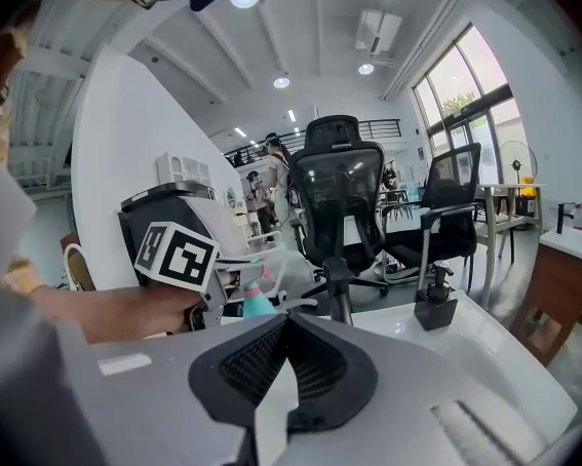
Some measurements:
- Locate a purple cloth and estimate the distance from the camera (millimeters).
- I don't see the purple cloth anywhere in the frame.
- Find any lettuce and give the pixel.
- This photo doesn't show any lettuce.
- Work out how far the surface at (310,194) is from the camera's viewpoint. I need it in millimeters.
- 788 millimetres.
- How much distance separates the camera from the surface at (149,275) (millimeters)?
- 114 millimetres.
- Check whether the camera can see a bottle. Return a boolean.
- True
